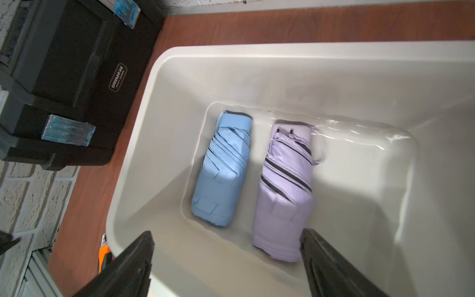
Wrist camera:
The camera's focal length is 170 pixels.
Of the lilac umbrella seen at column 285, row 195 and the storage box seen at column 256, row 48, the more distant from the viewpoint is the lilac umbrella.
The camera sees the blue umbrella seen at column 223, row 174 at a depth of 24.6 cm.
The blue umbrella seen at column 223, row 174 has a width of 6.9 cm.
